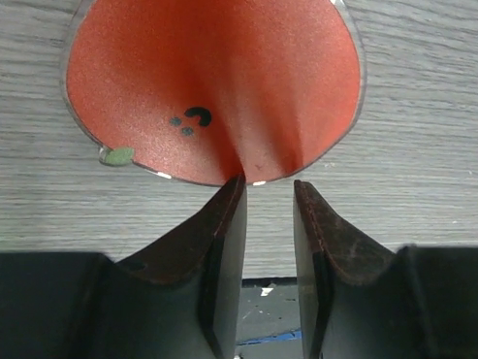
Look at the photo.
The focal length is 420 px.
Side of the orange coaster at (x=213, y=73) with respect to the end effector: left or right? left
